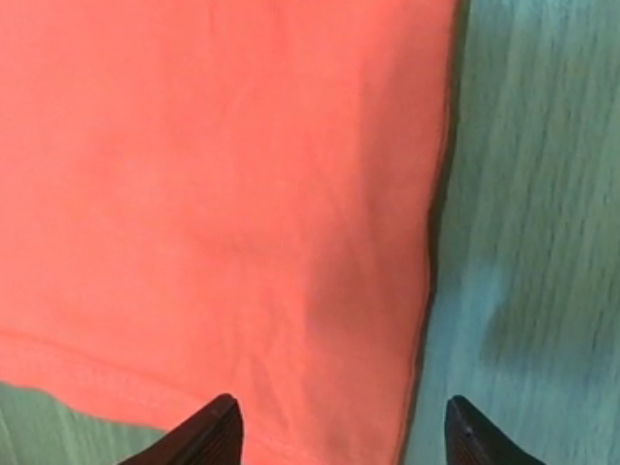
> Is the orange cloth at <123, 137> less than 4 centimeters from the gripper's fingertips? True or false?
False
